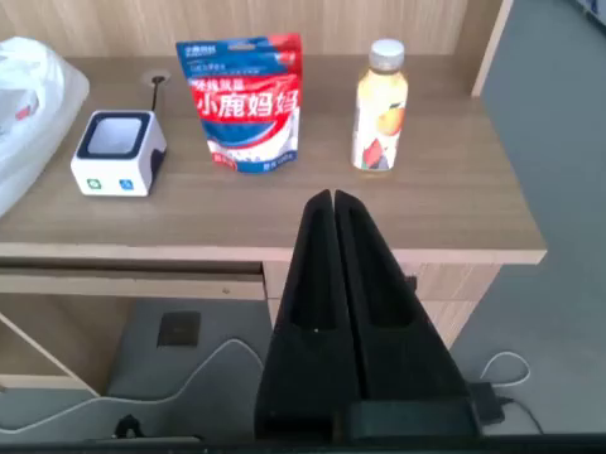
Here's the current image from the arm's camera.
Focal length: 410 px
Question: Which of these two is further from the camera: the point at 72,183, the point at 595,376?
(1) the point at 72,183
(2) the point at 595,376
Answer: 2

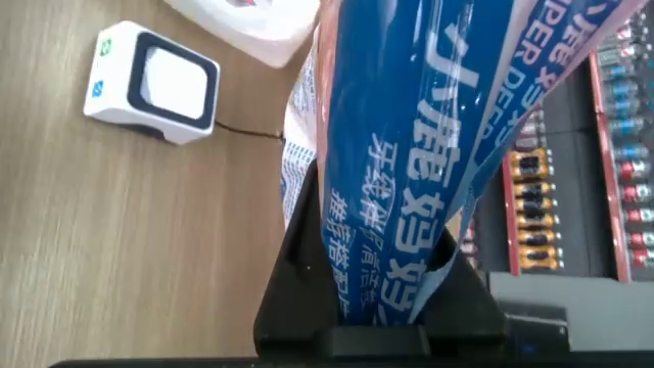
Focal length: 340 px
Question: Which of these two is further from the camera: the packet at 410,175, the point at 83,223?
(1) the packet at 410,175
(2) the point at 83,223
Answer: 2

